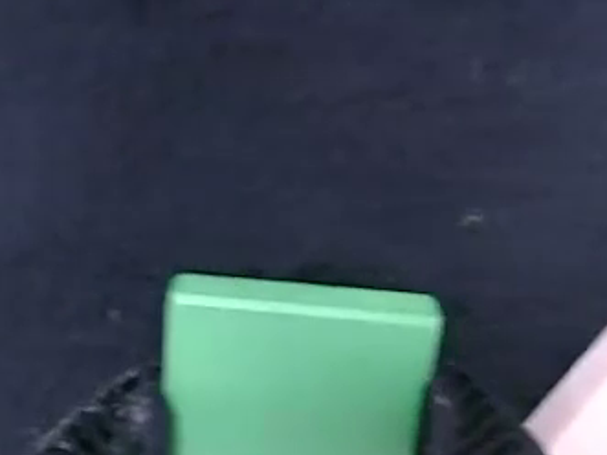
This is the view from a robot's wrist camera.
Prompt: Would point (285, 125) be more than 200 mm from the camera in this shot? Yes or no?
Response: no

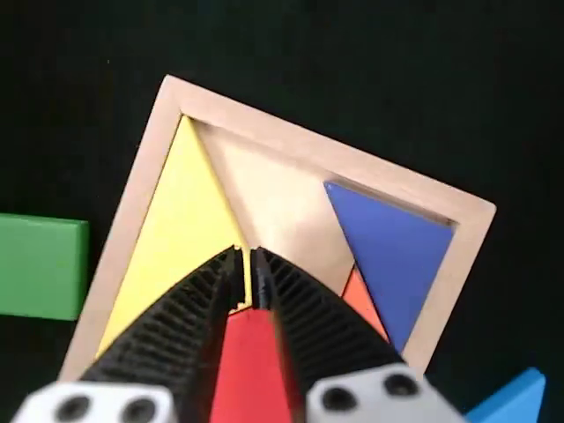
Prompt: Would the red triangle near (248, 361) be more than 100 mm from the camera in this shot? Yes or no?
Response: yes

